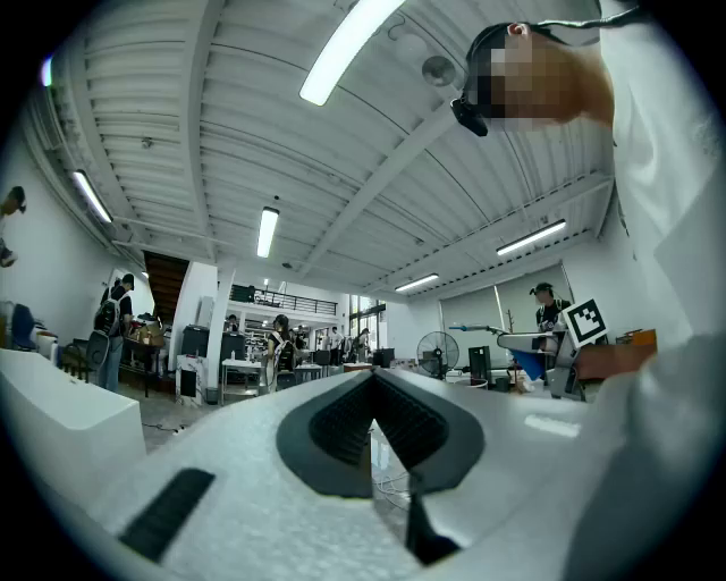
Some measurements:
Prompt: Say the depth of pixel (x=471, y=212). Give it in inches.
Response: The depth is 82.8 inches.

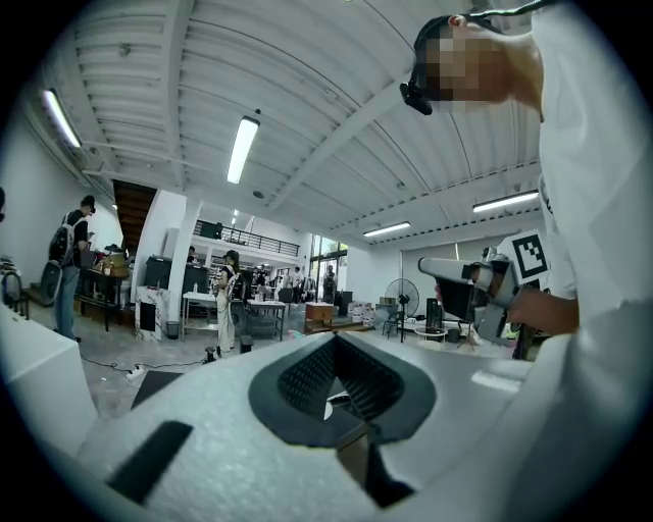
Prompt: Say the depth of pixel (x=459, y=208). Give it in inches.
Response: The depth is 104.4 inches.

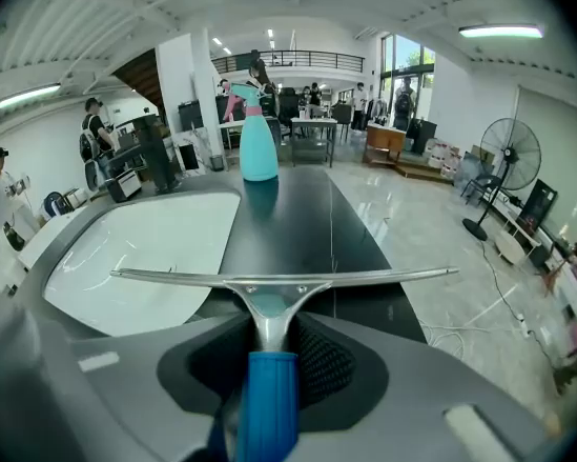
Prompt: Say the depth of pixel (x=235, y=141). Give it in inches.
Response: The depth is 114.7 inches.

